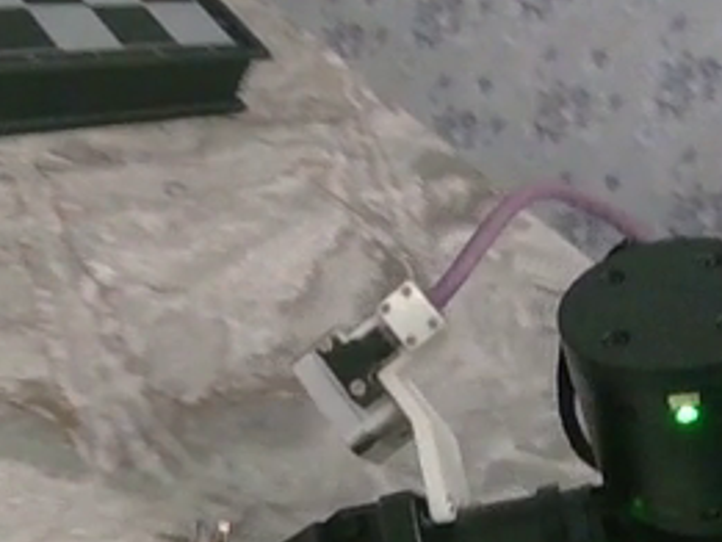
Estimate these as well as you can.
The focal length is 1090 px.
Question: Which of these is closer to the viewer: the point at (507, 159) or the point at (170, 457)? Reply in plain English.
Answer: The point at (170, 457) is the nearer one.

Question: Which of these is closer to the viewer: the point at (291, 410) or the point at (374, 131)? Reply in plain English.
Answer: The point at (291, 410) is the nearer one.

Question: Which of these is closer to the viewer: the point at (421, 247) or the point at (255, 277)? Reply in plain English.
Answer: The point at (255, 277) is the nearer one.

